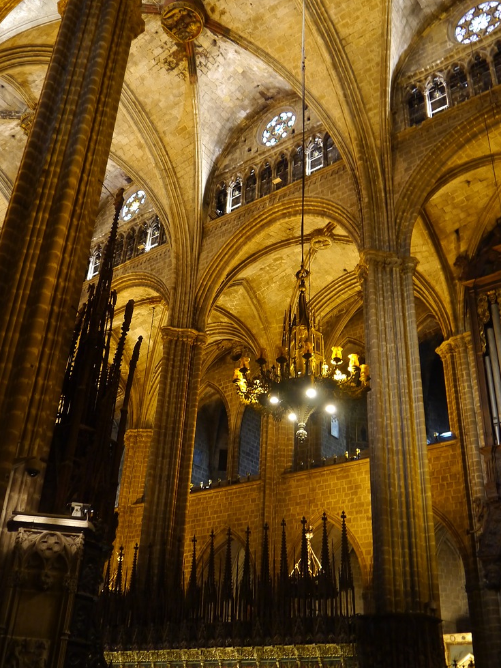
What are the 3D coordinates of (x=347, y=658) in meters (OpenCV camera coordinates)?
(1.38, 4.61, 9.99)

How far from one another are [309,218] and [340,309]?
4.11 m

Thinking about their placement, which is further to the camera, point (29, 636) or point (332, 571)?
point (332, 571)

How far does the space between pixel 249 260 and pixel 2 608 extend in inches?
511

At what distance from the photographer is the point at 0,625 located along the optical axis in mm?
5740

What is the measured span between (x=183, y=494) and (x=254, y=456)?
774 centimetres

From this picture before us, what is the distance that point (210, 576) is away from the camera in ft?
39.3

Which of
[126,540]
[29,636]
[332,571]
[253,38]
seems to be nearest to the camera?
[29,636]

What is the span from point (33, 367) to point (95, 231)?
15.8 metres

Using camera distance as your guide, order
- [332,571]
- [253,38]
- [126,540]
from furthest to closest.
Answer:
1. [126,540]
2. [253,38]
3. [332,571]

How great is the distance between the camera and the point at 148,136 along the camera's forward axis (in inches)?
679

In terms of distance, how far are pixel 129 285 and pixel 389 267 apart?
836 centimetres

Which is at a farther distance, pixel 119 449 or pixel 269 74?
pixel 269 74

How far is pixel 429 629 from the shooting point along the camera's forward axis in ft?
34.9

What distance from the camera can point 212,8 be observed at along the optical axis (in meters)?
15.4

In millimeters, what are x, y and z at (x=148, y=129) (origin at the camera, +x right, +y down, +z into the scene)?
(-2598, -5231, 17212)

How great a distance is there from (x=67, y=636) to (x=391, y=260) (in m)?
9.66

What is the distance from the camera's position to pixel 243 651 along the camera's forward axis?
10.9 metres

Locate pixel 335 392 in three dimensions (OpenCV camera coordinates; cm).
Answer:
(123, 85, 1007)

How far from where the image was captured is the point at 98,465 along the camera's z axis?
308 inches

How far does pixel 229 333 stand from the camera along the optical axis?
2168 cm

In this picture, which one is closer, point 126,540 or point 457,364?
point 457,364

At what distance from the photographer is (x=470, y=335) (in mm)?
15875
